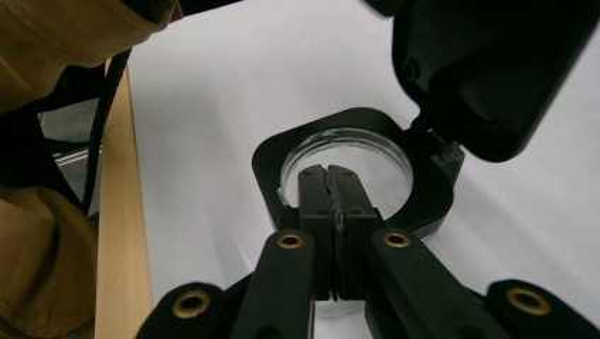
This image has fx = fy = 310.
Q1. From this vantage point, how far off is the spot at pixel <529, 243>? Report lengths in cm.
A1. 18.8 centimetres

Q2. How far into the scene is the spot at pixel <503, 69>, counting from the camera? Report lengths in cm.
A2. 10.3 centimetres

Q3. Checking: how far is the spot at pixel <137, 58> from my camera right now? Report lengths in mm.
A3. 381 millimetres

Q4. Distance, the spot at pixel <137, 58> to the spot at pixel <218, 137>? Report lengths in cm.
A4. 19.7 centimetres

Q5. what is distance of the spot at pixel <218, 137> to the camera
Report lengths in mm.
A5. 279 millimetres

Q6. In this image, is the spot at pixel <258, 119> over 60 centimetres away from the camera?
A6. no

